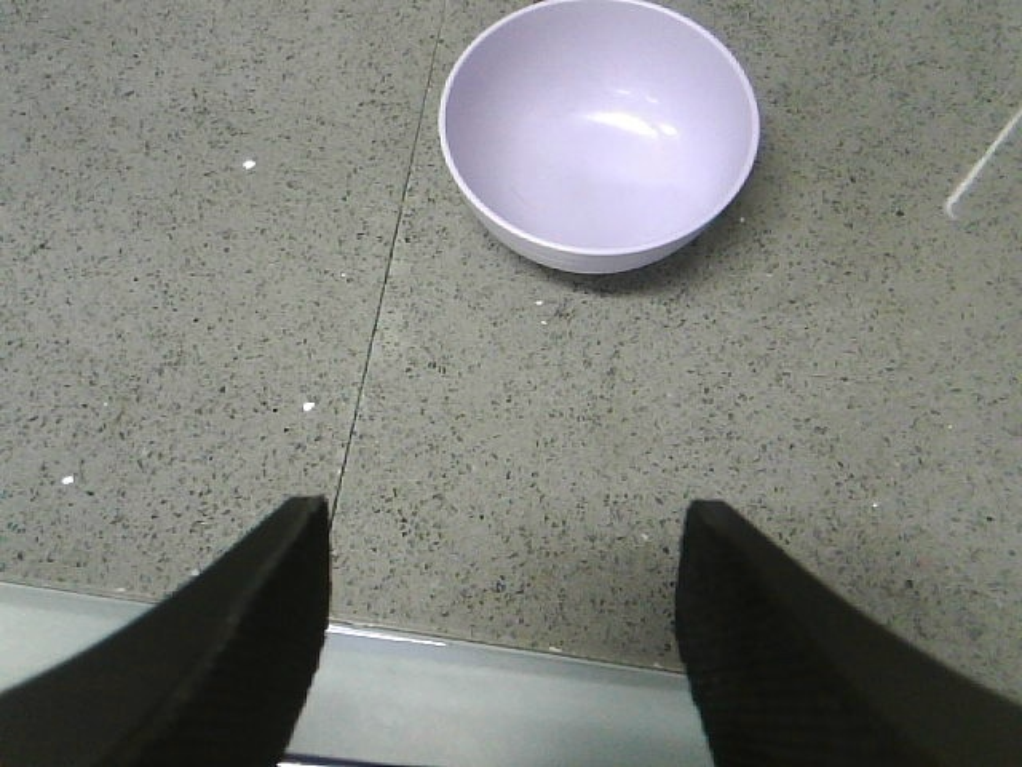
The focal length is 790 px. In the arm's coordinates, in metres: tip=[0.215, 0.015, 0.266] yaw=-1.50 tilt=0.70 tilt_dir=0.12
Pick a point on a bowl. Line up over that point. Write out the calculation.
Bowl: at (601, 119)
Spot straight below the gripper: (523, 605)
Offset right in the image ≈ 0.037 m
Offset up in the image ≈ 0.222 m
Image right, in the arm's axes = (cos(yaw), sin(yaw)) = (cos(-1.50), sin(-1.50)) = (0.071, -0.997)
Image up, in the arm's axes = (-sin(yaw), cos(yaw)) = (0.997, 0.071)
Move = offset right × image right + offset up × image up = 0.037 × (0.071, -0.997) + 0.222 × (0.997, 0.071) = (0.224, -0.021) m
New position = tip + move = (0.215, 0.015) + (0.224, -0.021) = (0.439, -0.006) m
Distance to move = √(0.224² + (-0.021)²) = 0.225 m
Lined up already (within 0.02 m)? 0.225 ≥ 0.02, so no
